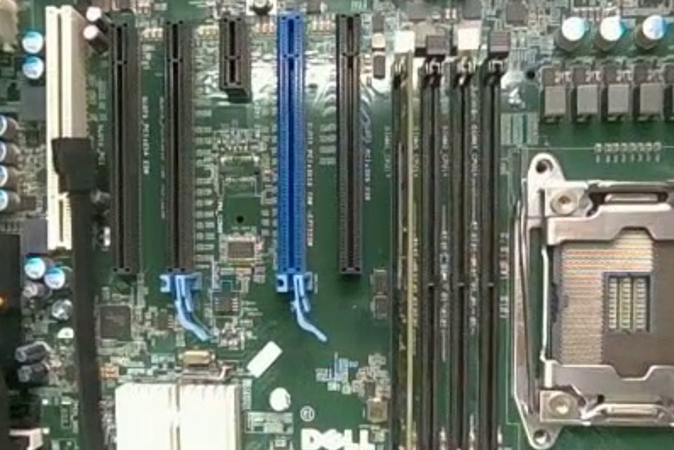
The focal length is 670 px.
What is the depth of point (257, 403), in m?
0.245
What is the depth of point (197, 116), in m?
0.243
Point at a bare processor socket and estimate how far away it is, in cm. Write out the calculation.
Position in the image: (625, 296)
Edge pixels: (627, 183), (630, 427)
Apparent size = sqrt((630 - 627)^2 + (427 - 183)^2) = 244 px
True size ≈ 8.3 cm
Depth = focal length * true size / apparent size = 670 * 8.3 / 244 = 22.8 cm
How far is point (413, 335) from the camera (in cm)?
23.5
